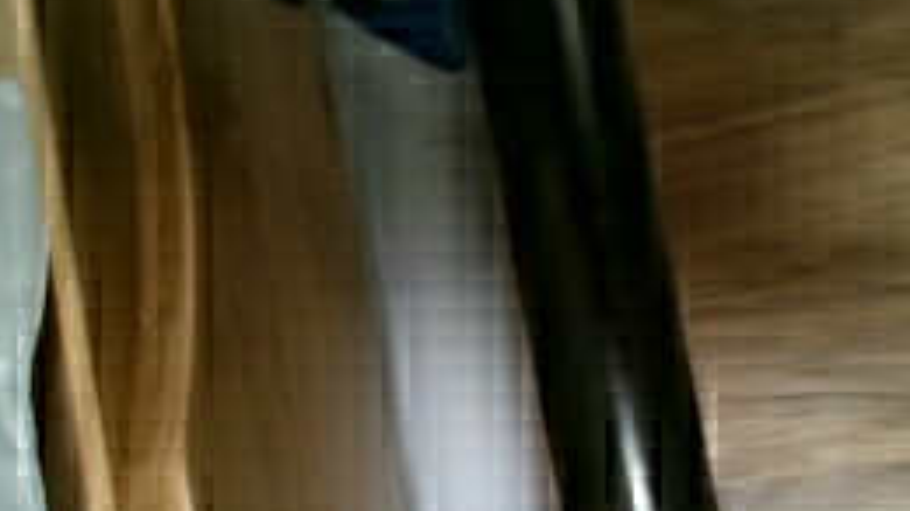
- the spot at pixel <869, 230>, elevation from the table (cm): 0.0
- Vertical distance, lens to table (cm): 21.5
